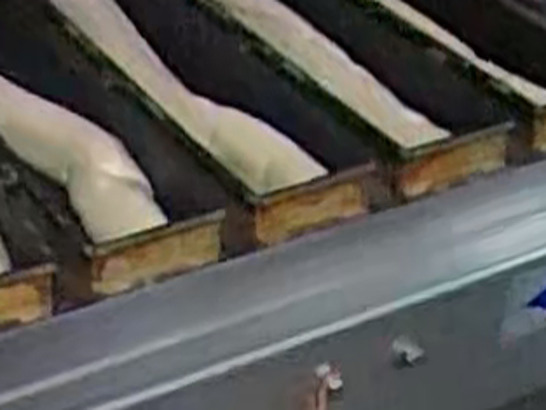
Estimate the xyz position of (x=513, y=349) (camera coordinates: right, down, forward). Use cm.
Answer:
(17.7, 10.7, 93.9)

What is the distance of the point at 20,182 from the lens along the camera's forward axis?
0.821m

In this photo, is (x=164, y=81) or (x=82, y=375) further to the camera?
(x=164, y=81)

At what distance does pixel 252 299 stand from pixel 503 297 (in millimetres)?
199

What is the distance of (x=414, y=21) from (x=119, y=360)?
1.744 feet

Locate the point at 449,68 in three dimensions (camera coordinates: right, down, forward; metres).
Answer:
(0.162, -0.126, 1.168)

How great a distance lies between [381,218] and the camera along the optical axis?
85.8cm

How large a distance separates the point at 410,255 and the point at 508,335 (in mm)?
119

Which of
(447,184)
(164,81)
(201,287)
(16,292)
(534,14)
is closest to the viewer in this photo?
(16,292)

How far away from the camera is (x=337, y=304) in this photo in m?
0.830

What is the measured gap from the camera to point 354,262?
0.841 m

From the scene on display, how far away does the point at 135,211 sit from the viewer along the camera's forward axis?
81.5 centimetres

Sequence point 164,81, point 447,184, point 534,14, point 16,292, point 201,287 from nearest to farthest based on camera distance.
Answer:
point 16,292 → point 201,287 → point 447,184 → point 164,81 → point 534,14

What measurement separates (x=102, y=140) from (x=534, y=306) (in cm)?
34.0

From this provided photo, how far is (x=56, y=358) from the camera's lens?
0.731 m

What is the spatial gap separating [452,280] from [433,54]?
34.2 cm

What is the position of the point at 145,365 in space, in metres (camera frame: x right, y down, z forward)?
(-0.079, 0.100, 0.767)

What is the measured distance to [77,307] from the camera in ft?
2.442

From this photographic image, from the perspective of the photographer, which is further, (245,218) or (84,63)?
(84,63)

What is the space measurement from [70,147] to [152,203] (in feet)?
0.454

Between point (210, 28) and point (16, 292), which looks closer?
point (16, 292)

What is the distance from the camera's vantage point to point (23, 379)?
0.721 metres

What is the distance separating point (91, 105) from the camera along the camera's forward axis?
95.1 cm
